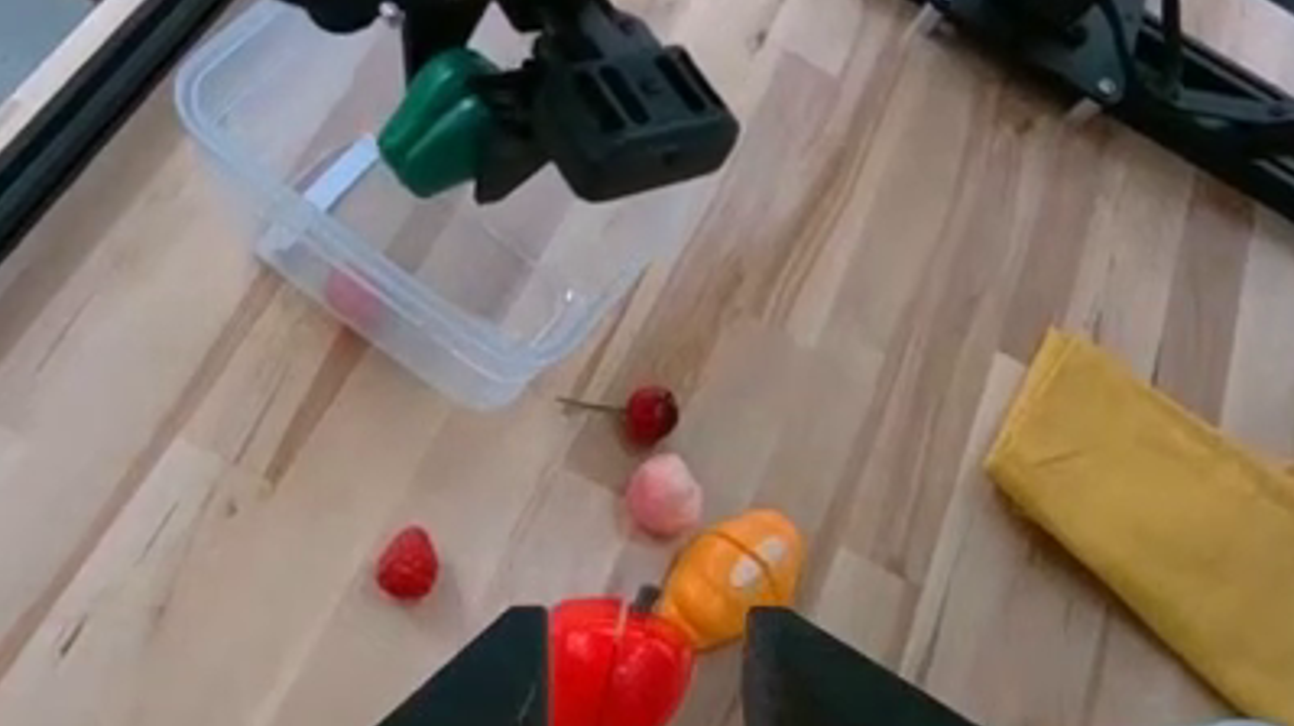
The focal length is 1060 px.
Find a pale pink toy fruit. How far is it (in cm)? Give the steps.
Position in the image: (666, 497)
Endpoints: (640, 463), (685, 531)
Size in the image = √((685 − 640)² + (531 − 463)²) = 82 px
True size ≈ 3.3 cm
Depth = focal length × true size ÷ size in the image = 1060 × 3.3 ÷ 82 = 42.7 cm
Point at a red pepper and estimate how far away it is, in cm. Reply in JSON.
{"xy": [614, 646], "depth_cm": 37.2}
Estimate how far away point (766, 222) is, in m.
0.52
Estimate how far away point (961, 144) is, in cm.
58.0
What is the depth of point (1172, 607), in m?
0.48
